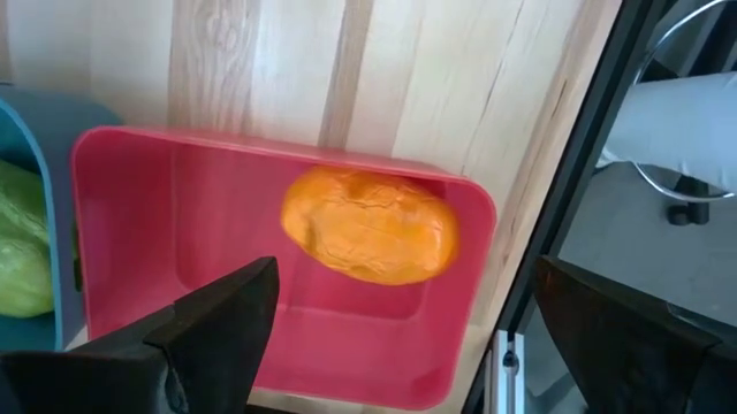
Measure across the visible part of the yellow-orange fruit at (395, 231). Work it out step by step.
Actual size ≈ 8.5 cm
Edge pixels: (283, 210), (457, 243)
Apparent size = √((457 − 283)² + (243 − 210)²) = 177 px
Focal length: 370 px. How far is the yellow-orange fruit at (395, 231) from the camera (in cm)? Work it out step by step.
Depth = focal length × actual size ÷ apparent size = 370 × 8.5 ÷ 177 = 17.8 cm
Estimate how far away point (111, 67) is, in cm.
20.7
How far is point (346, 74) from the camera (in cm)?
20.8
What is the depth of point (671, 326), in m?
0.064
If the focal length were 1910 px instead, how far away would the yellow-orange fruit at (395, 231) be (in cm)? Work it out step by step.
Depth = focal length × actual size ÷ apparent size = 1910 × 8.5 ÷ 177 = 91.7 cm
